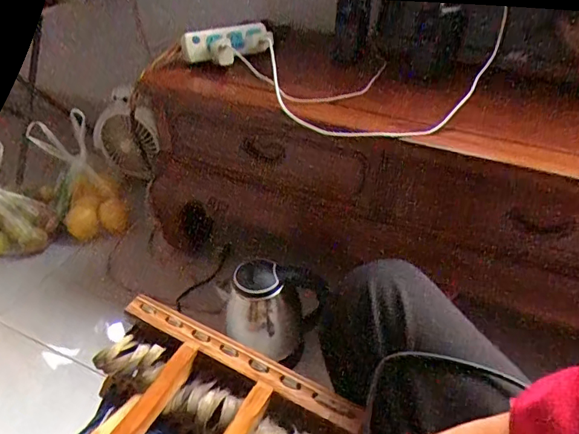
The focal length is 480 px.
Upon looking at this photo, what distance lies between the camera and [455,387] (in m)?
0.436

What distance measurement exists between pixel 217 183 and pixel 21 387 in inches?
20.50

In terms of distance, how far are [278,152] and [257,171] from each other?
70mm

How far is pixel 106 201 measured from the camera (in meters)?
1.188

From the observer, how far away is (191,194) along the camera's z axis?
1.060 metres

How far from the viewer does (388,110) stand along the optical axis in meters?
0.758

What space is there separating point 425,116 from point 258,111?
0.298 m

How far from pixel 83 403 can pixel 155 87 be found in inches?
24.35

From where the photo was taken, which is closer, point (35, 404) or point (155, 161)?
point (35, 404)

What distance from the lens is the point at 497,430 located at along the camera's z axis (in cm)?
33.0

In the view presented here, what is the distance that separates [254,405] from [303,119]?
462 millimetres

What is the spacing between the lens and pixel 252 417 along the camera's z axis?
0.489m

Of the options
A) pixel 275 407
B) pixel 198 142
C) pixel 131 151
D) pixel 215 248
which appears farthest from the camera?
pixel 131 151

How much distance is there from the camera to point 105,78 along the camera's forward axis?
1477 mm

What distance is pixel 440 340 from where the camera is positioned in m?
0.481

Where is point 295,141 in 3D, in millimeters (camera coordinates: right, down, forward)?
(10, -130, 830)

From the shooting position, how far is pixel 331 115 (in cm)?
80.7

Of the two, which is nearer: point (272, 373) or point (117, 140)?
point (272, 373)

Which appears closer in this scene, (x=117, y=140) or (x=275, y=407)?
(x=275, y=407)

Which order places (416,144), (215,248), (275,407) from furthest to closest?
(215,248), (416,144), (275,407)

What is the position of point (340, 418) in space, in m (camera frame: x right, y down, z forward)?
(0.051, 0.203, 0.485)

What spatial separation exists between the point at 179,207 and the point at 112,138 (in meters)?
0.380

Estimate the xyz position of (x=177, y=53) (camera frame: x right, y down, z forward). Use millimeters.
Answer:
(-223, -326, 964)
